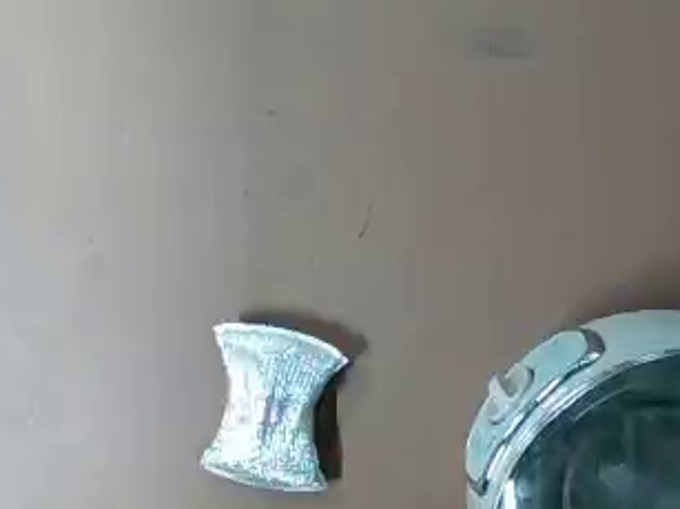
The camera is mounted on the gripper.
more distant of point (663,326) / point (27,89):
Point (27,89).
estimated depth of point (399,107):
58.7 cm.
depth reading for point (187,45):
59.9 cm.
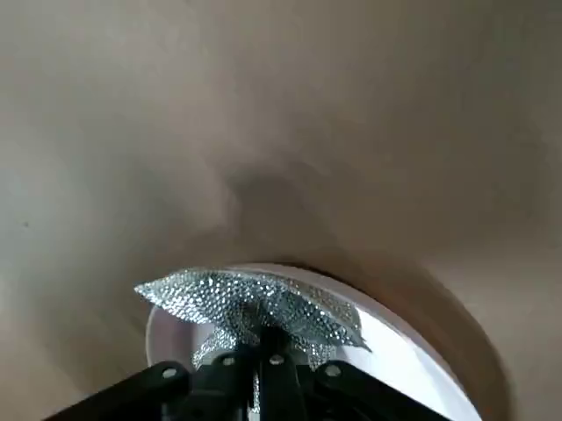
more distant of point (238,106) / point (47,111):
Point (47,111).
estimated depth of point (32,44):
17.3 cm.
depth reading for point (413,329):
13.5 cm.
